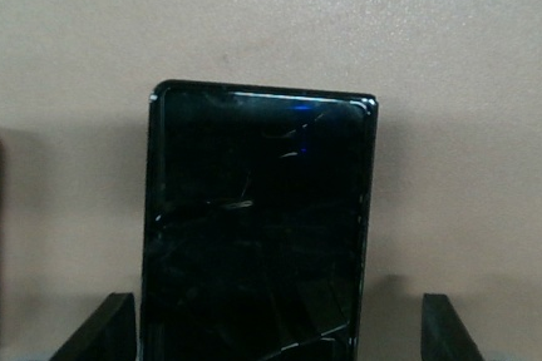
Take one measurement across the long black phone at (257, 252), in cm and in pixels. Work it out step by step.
True size ≈ 6.8 cm
Edges: (143, 247), (364, 258)
Size in pixels = sqrt((364 - 143)^2 + (258 - 247)^2) = 221 px
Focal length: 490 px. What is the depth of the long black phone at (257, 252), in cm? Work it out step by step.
Distance = focal length * true size / size in pixels = 490 * 6.8 / 221 = 15.1 cm
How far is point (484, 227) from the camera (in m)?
0.164
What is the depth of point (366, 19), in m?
0.157
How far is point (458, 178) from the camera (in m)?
0.162
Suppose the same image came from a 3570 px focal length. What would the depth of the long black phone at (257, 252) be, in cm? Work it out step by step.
Distance = focal length * true size / size in pixels = 3570 * 6.8 / 221 = 109.8 cm
